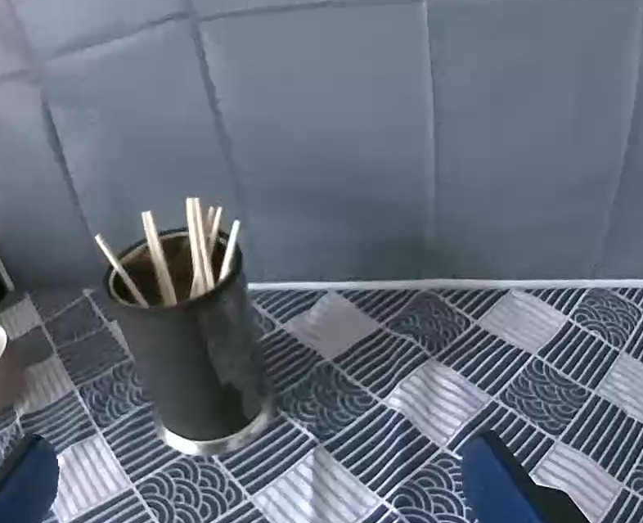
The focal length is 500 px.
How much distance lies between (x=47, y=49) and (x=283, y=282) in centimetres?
38.4

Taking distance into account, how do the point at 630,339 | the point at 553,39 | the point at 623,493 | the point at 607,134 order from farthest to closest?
the point at 630,339 → the point at 607,134 → the point at 553,39 → the point at 623,493

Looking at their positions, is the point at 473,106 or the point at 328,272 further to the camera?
the point at 328,272

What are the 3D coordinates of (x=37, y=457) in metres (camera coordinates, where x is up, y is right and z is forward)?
(-0.044, -0.063, 0.094)

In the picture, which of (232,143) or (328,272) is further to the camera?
(328,272)

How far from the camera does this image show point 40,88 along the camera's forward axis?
47.2cm

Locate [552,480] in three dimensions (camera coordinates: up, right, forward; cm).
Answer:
(-17.8, 20.2, 36.8)

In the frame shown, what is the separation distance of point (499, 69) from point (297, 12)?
0.19m

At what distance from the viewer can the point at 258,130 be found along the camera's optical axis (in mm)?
486

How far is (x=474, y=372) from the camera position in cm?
47.3

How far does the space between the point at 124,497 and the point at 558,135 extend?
0.53 m

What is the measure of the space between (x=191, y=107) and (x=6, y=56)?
0.23m

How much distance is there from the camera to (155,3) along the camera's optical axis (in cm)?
41.2

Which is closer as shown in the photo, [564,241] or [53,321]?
[564,241]

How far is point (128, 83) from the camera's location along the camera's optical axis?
0.46 m

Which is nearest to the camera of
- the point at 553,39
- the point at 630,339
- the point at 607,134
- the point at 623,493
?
the point at 623,493

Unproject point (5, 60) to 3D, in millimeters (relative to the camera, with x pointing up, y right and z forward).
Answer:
(234, -341, 450)

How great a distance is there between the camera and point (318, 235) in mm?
557

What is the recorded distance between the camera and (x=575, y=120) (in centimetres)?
44.0

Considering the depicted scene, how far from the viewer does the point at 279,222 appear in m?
0.55

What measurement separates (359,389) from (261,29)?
347mm

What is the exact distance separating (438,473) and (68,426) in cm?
36.1

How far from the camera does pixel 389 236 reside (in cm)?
55.0
